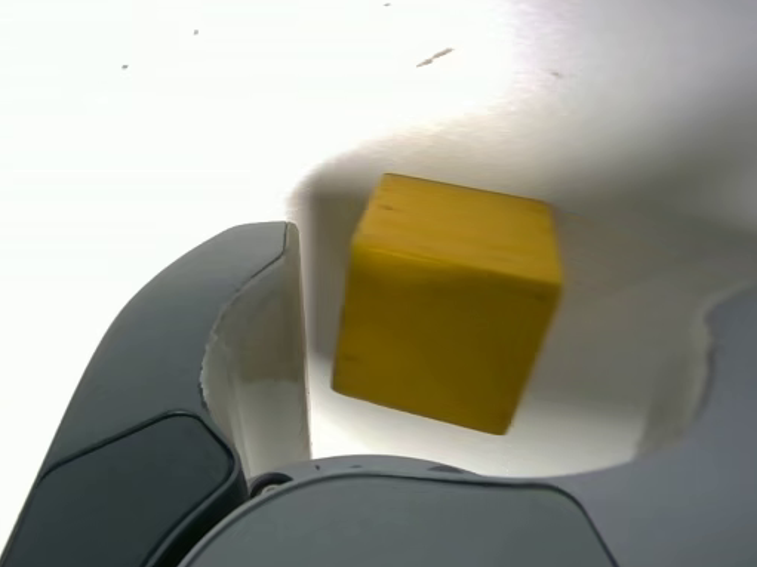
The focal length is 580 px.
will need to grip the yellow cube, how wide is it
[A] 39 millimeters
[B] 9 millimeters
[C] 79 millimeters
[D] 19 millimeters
[A] 39 millimeters
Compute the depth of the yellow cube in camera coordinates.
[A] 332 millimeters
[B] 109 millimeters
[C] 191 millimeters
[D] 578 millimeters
[B] 109 millimeters
